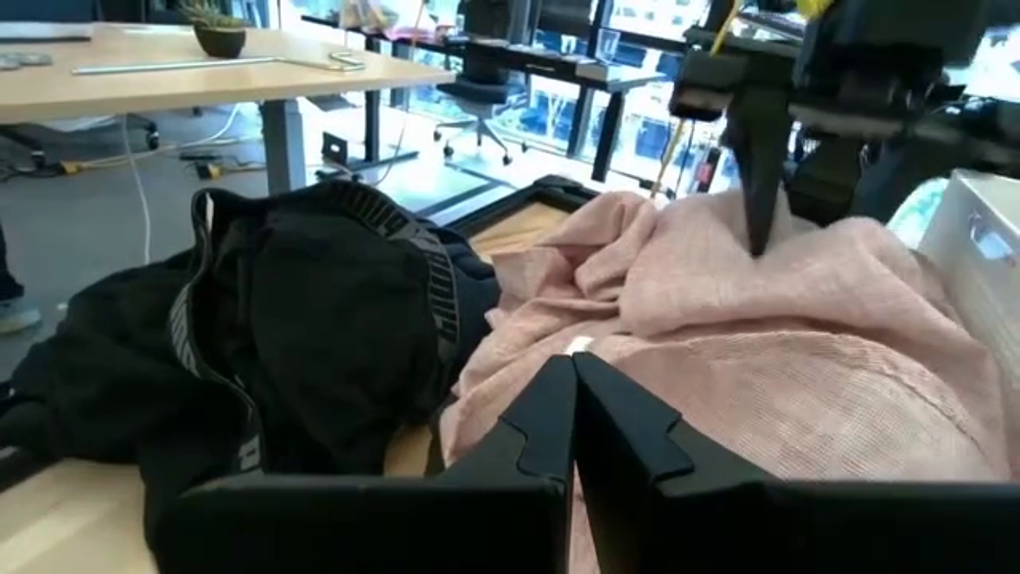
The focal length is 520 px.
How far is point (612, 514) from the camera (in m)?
0.072
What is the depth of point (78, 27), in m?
1.189
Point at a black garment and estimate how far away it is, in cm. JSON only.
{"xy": [327, 329], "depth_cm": 29.1}
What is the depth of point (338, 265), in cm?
31.5
